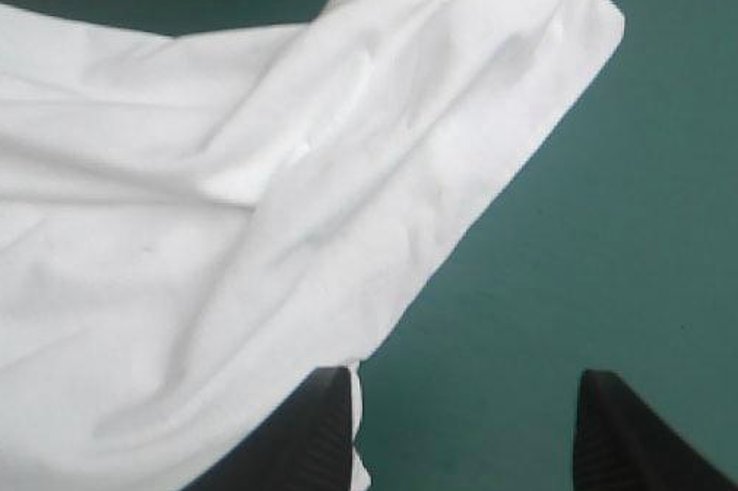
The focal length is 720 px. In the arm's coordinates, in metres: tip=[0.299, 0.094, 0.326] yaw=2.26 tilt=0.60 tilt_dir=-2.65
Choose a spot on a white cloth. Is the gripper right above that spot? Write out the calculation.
White cloth: at (227, 206)
Going straight down, the gripper lands at: (391, 401)
Gap right in the picture ~ -0.085 m
Gap up in the picture ~ 0.093 m
Picture right, in the arm's axes = (cos(yaw), sin(yaw)) = (cos(2.26), sin(2.26)) = (-0.636, 0.772)
Picture up, in the arm's axes = (-sin(yaw), cos(yaw)) = (-0.772, -0.636)
Move = gap right * picture right + gap up * picture up = -0.085 * (-0.636, 0.772) + 0.093 * (-0.772, -0.636) = (-0.018, -0.125) m
Goal = tip + move = (0.299, 0.094) + (-0.018, -0.125) = (0.281, -0.031) m
Length of the move = sqrt((-0.018)**2 + (-0.125)**2) = 0.126 m
Lined up (within 0.02 m)? 0.126 >= 0.02, so no
